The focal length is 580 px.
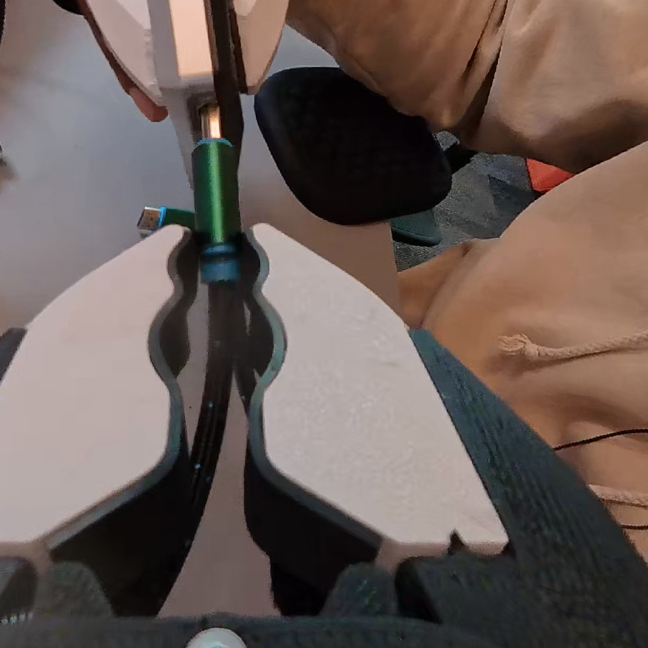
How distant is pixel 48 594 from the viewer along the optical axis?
0.185 feet

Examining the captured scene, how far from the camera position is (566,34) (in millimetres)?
381

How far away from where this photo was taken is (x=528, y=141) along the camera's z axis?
42.5cm

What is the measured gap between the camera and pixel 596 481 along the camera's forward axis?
0.329 m

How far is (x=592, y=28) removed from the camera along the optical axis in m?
0.370
